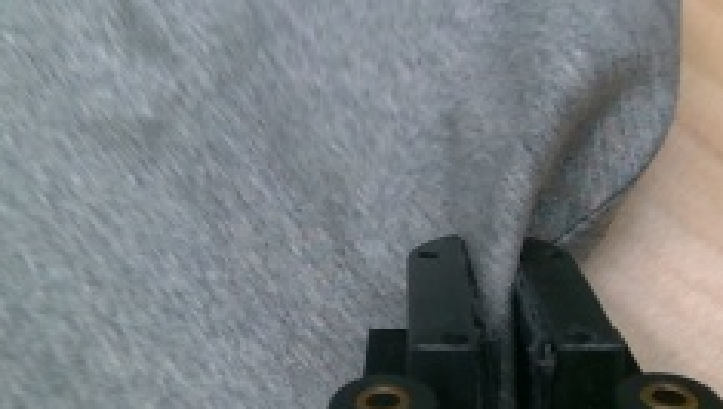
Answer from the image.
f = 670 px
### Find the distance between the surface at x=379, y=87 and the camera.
11.9 cm

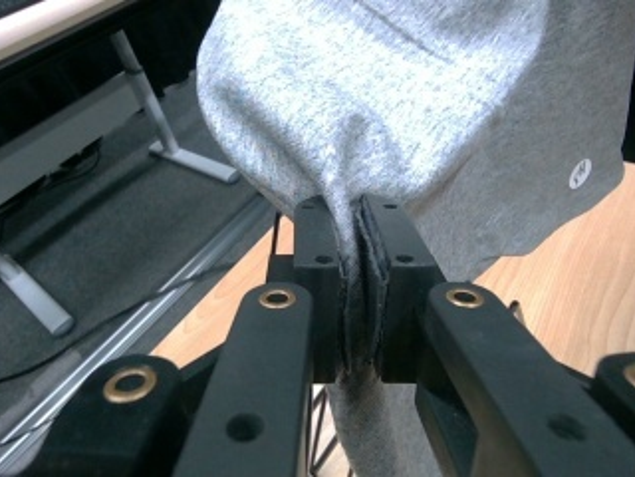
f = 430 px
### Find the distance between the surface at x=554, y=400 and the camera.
5.4 cm

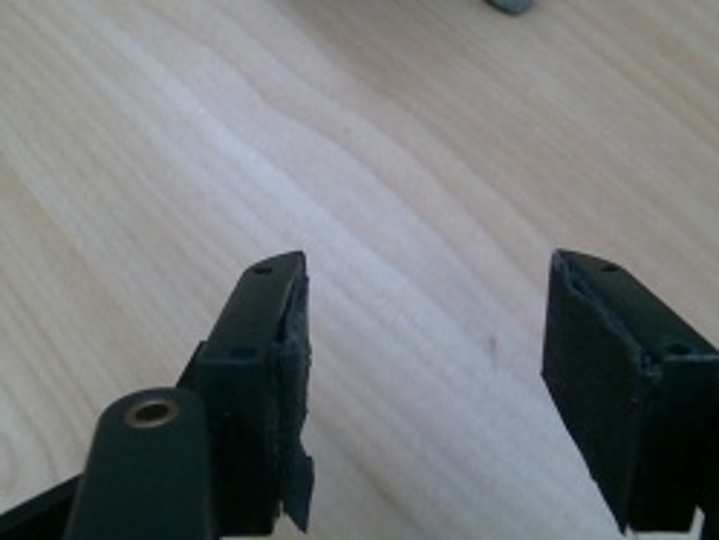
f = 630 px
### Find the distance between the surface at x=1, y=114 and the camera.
17.5 cm

